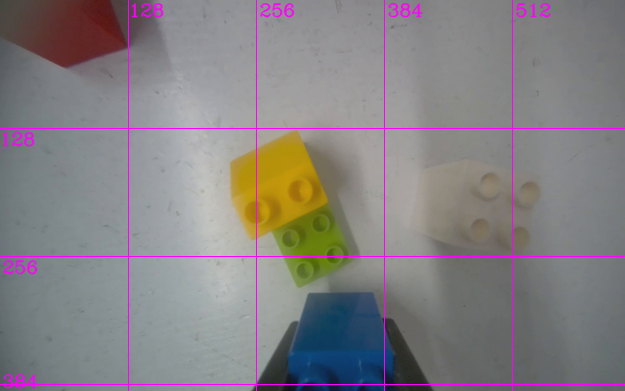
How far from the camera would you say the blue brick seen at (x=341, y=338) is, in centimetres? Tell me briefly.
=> Maybe 7 centimetres.
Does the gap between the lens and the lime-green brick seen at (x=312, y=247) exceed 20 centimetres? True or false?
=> false
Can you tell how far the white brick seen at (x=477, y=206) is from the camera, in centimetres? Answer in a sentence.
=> The camera is 8 centimetres from the white brick seen at (x=477, y=206).
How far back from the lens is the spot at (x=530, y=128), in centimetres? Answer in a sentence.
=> That's 12 centimetres.
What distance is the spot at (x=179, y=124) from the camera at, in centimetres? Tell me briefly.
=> Close to 11 centimetres.
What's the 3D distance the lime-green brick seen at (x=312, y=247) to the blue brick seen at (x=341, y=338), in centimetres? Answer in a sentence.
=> The distance is about 4 centimetres.
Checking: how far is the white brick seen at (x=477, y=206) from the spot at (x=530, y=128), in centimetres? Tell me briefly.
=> 8 centimetres or so.
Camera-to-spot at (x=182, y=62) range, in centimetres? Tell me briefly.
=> Maybe 10 centimetres.
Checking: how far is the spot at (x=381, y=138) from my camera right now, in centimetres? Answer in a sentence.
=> I'd say 11 centimetres.
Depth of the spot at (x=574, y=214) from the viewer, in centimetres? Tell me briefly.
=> Roughly 12 centimetres from the viewpoint.
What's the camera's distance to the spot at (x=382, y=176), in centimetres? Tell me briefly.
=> About 11 centimetres.
